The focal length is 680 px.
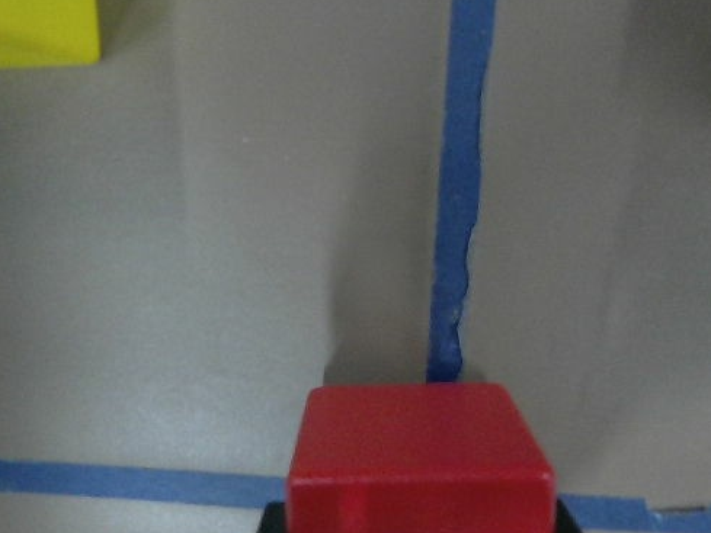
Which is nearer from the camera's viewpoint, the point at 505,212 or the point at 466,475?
the point at 466,475

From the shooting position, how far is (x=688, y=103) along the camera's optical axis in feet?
0.504

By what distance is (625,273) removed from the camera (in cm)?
16.2

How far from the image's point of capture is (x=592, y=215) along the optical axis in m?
0.160

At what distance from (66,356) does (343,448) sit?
3.44 inches

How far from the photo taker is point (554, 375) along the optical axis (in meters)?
0.168

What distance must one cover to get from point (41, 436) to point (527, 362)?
0.131 metres

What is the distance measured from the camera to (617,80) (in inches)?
6.06

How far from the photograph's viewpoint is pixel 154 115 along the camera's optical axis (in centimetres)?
16.3

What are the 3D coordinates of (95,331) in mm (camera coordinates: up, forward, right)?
(-17, 176, -67)

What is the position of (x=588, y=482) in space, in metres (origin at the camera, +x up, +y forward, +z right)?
(-0.056, 0.173, 0.060)

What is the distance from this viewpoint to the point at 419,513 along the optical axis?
121mm

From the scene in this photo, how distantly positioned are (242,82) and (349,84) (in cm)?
2.5

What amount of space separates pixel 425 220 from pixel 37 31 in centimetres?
9.1

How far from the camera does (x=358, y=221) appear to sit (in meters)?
0.165

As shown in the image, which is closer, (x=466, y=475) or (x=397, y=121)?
(x=466, y=475)

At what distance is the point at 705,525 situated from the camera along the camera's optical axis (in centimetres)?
17.2

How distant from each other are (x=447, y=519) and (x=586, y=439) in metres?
0.065

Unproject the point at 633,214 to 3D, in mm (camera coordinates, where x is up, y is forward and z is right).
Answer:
(12, 159, 65)

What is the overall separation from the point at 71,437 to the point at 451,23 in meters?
0.144
